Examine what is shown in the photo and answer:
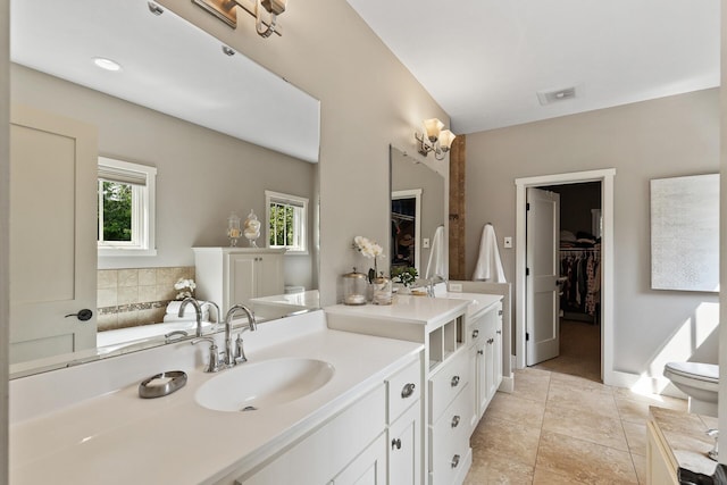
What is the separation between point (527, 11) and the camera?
1968mm

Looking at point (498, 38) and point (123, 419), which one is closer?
point (123, 419)

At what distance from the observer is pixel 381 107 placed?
2.26 meters

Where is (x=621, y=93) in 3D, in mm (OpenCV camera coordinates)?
(2259, -1301, 2959)

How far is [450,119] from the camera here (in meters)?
3.53

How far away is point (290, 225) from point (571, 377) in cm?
328

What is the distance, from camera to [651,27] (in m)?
2.11

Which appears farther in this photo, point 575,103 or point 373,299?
point 575,103

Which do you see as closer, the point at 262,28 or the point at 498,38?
the point at 262,28

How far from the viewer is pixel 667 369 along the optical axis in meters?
2.40

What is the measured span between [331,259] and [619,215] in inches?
115

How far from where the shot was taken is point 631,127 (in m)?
3.12

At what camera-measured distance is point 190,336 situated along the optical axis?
1116mm

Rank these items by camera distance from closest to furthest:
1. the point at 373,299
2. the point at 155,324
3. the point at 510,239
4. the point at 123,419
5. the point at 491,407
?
the point at 123,419, the point at 155,324, the point at 373,299, the point at 491,407, the point at 510,239

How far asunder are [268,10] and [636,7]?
208 centimetres

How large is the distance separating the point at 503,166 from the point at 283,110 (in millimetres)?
2899

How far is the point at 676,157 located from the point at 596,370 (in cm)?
215

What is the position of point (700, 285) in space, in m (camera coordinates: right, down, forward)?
(2.79, 0.36, 2.81)

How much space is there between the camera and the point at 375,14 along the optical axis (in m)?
2.01

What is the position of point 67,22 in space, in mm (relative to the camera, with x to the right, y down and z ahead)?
(-768, -572, 878)

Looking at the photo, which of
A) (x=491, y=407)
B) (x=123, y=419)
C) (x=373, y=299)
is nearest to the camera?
(x=123, y=419)

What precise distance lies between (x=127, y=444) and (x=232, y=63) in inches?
49.0

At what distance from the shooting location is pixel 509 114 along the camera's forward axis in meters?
3.38
